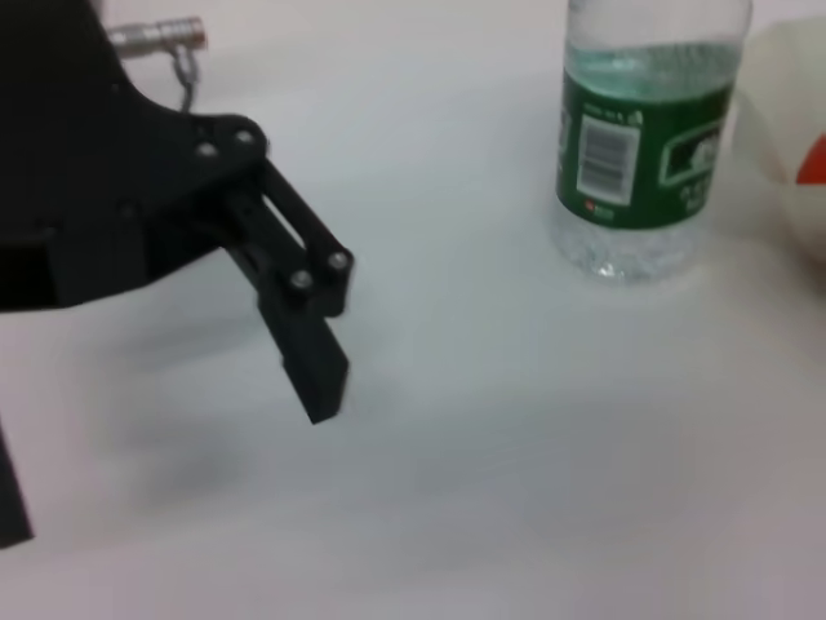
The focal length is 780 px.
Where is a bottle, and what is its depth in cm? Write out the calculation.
Pixel: (645, 144)
Endpoints: (559, 133), (719, 144)
Apparent size = sqrt((719 - 559)^2 + (144 - 133)^2) = 160 px
Actual size ≈ 5.6 cm
Depth = focal length * actual size / apparent size = 780 * 5.6 / 160 = 27.3 cm
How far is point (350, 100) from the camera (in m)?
0.45
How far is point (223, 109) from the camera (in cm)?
44.5
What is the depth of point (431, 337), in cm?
29.9
